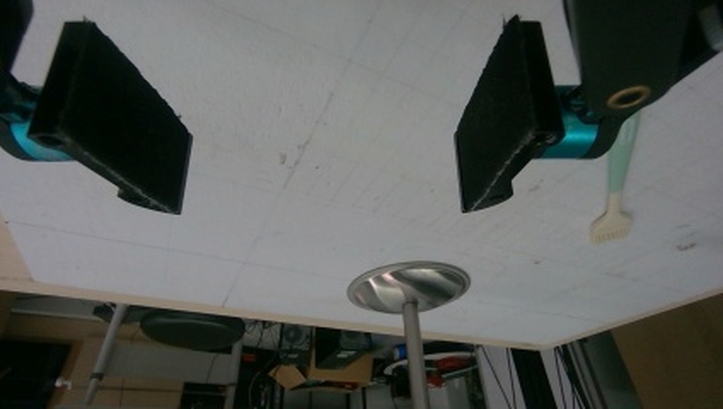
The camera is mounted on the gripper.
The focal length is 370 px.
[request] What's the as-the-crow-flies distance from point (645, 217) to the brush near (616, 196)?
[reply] 0.061 m.
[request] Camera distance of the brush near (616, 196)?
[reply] 0.313 m.
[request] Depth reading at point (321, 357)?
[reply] 1.908 m.
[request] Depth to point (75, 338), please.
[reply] 2.041 m.
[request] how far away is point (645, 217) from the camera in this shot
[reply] 0.344 m.
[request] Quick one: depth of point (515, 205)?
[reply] 0.318 m.
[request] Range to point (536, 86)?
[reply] 0.065 m.
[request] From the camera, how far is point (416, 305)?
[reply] 0.443 m.
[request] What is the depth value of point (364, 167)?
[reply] 0.270 m.
